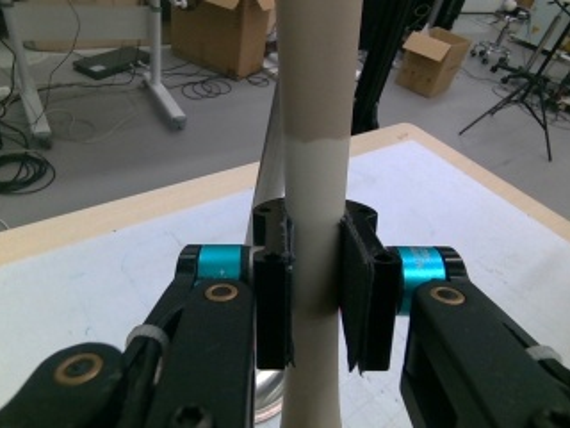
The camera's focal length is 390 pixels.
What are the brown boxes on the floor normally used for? Cardboard boxes are normally used for packing, storing or shipping things.
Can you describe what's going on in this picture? A black gripper with bright blue-green parts is holding a long, pale, upright object above a table with a white top and a light wooden edge. Something shiny and metallic is partly hidden behind it. In the background there is a grey floor with cardboard boxes, cables and a black stand.
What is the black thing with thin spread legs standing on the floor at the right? A tripod-style stand.
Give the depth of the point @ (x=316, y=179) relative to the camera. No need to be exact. 9 centimetres
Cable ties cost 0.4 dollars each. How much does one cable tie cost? One cable tie costs 0.4 dollars.
